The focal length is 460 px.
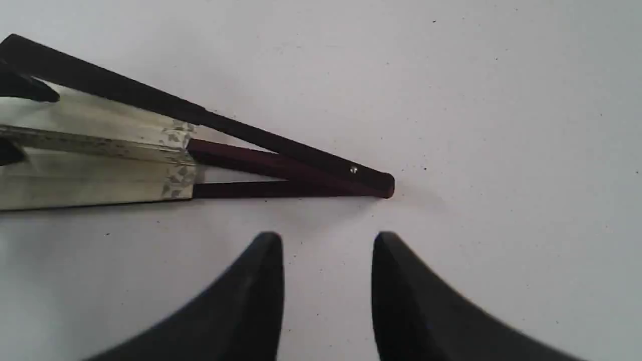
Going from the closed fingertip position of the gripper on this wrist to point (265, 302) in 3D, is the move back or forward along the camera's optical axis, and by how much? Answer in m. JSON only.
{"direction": "back", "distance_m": 0.029}

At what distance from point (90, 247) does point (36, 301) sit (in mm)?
47

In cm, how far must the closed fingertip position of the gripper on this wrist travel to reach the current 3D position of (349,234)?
17.5

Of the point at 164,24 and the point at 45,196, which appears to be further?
the point at 164,24

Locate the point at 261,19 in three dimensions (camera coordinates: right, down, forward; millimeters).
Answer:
(-51, -107, 358)

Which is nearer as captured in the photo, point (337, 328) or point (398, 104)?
point (337, 328)

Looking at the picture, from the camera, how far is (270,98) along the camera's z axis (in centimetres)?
33.4

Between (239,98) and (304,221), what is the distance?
0.106 metres

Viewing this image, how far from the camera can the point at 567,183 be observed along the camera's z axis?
0.289m

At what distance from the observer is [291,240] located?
297 millimetres

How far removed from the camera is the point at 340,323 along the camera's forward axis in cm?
27.6

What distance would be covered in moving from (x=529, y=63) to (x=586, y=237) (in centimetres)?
12.3

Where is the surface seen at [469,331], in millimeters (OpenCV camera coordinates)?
(22, 26, 70)

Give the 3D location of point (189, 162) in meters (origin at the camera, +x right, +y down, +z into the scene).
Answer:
(-0.095, 0.004, 0.317)

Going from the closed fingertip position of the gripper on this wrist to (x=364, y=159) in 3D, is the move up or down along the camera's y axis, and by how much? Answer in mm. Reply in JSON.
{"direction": "up", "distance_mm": 27}

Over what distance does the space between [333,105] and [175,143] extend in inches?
4.51

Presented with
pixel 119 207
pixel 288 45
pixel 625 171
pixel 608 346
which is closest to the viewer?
pixel 608 346

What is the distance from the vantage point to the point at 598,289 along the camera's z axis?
0.267 m

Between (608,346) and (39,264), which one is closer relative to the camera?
(608,346)

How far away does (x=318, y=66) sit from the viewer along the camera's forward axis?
339 millimetres

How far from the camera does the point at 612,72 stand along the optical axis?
12.26 inches

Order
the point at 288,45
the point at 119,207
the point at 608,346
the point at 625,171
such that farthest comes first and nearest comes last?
the point at 288,45
the point at 119,207
the point at 625,171
the point at 608,346

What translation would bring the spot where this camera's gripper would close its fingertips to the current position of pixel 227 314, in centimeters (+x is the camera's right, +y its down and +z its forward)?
(-1.6, -0.4, -4.6)

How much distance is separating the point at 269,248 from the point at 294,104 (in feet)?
0.772

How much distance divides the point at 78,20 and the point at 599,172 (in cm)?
40.4

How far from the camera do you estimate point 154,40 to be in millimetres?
363

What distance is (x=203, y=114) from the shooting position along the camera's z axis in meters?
0.321
